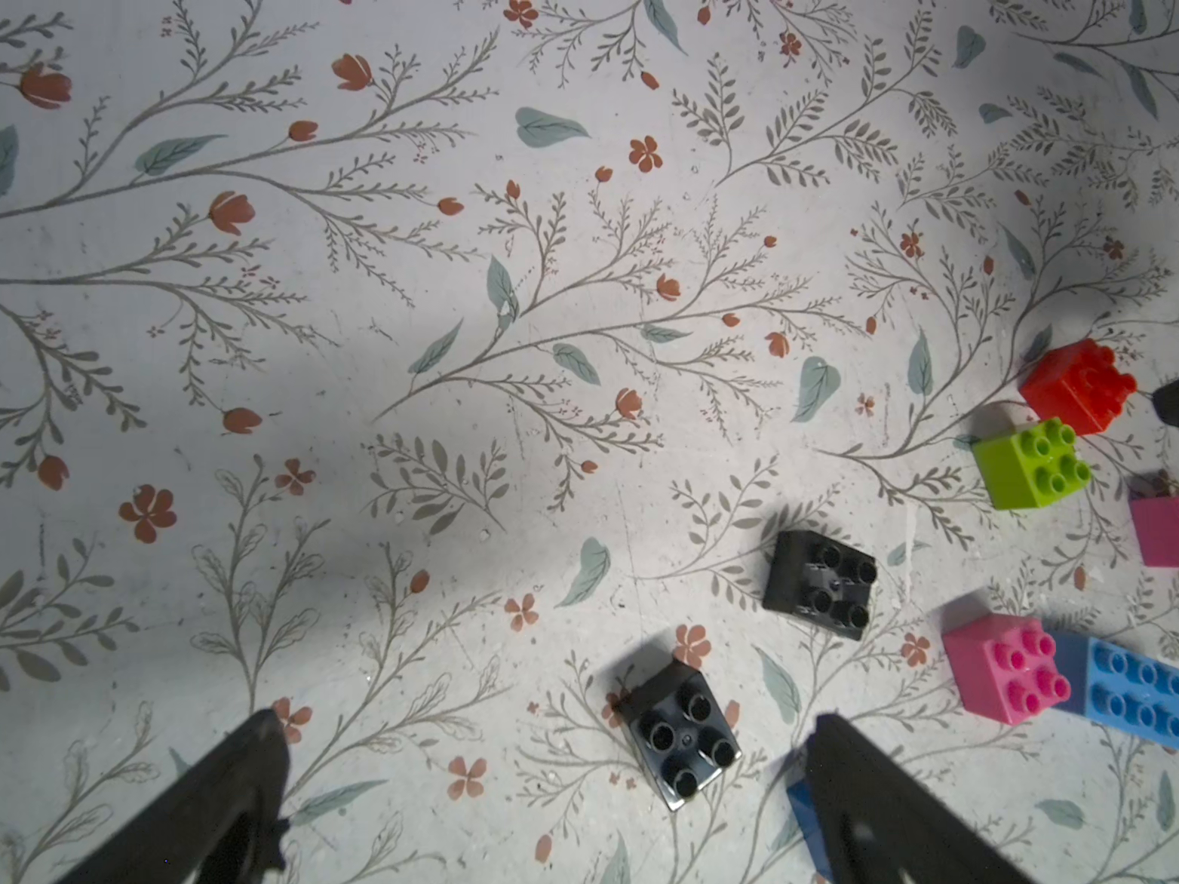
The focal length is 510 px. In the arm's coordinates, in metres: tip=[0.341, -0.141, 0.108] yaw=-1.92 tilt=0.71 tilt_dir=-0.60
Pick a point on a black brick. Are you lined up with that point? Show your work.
Black brick: at (685, 733)
Going straight down, the gripper lands at: (508, 657)
Gap right in the picture: about 0.059 m
Gap up in the picture: about -0.022 m
Picture right, in the arm's axes = (cos(yaw), sin(yaw)) = (cos(-1.92), sin(-1.92)) = (-0.342, -0.940)
Picture up, in the arm's axes = (-sin(yaw), cos(yaw)) = (0.940, -0.342)
Move = gap right * picture right + gap up * picture up = 0.059 * (-0.342, -0.940) + (-0.022) * (0.940, -0.342) = (-0.041, -0.048) m
Target = tip + move = (0.341, -0.141) + (-0.041, -0.048) = (0.300, -0.189) m
Distance to move = sqrt((-0.041)^2 + (-0.048)^2) = 0.063 m
Lined up (within 0.02 m)? 0.063 >= 0.02, so no
